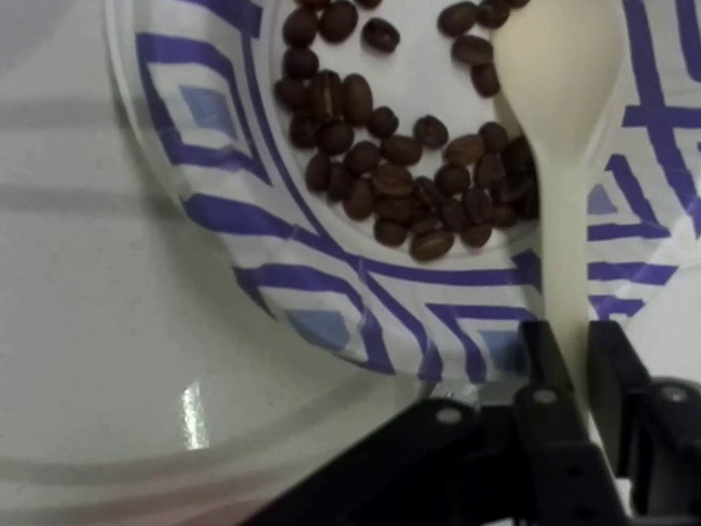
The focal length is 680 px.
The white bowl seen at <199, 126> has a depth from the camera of 14.8 cm.
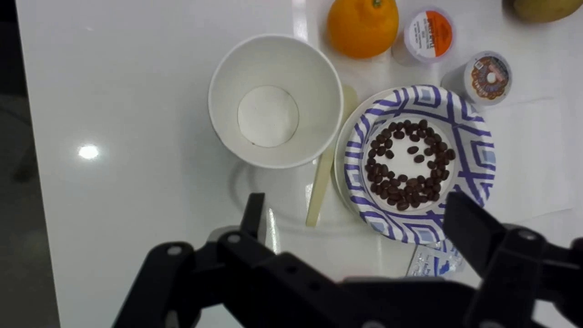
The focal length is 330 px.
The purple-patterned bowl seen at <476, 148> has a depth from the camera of 33.3 cm.
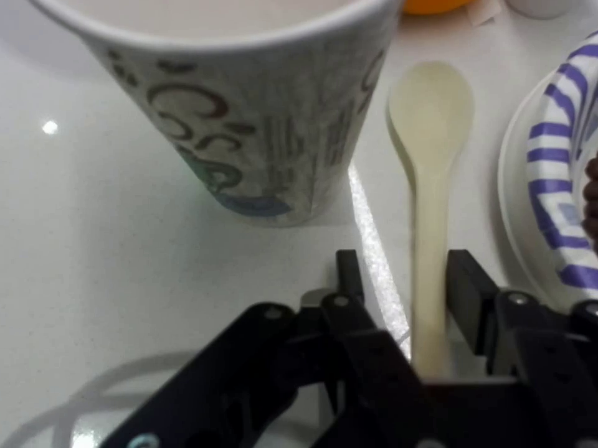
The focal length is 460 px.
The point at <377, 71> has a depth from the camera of 11.1 cm.
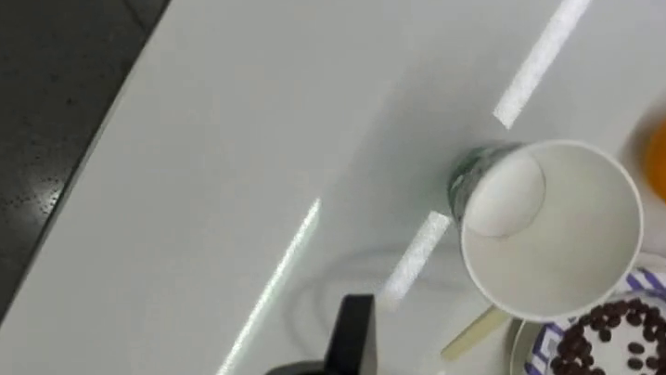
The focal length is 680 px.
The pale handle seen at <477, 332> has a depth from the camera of 43.1 cm.
